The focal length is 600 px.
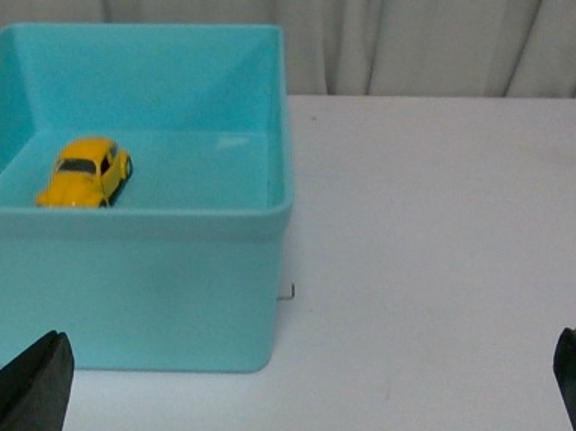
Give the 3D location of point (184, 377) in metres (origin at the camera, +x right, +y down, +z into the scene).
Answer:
(-0.057, 0.089, 0.325)

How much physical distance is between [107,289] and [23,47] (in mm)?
337

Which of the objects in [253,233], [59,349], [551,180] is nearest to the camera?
[59,349]

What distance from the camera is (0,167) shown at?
0.494 m

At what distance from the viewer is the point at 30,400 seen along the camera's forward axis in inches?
3.21

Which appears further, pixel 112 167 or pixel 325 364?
pixel 112 167

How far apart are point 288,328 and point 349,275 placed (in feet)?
0.236

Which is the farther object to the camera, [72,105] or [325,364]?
[72,105]

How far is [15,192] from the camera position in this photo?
1.543ft

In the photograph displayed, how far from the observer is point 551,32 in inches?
24.77

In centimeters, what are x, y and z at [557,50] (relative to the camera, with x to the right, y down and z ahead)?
(28.0, -17.3, 64.1)

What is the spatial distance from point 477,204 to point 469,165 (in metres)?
0.064

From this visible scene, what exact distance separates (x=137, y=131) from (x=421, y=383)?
368 mm

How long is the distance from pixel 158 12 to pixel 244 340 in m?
0.408

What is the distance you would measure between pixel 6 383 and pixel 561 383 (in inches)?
3.44

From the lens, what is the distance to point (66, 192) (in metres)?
0.407

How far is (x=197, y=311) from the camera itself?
296 millimetres

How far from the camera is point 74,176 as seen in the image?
0.420m

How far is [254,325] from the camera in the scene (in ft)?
0.999

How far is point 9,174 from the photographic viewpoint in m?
0.495

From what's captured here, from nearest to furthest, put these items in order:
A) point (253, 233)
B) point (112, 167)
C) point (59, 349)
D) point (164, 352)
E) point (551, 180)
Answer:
point (59, 349) < point (253, 233) < point (164, 352) < point (112, 167) < point (551, 180)

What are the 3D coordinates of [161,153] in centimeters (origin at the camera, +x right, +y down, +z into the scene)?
(-11.5, -5.6, 53.9)

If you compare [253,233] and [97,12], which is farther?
[97,12]
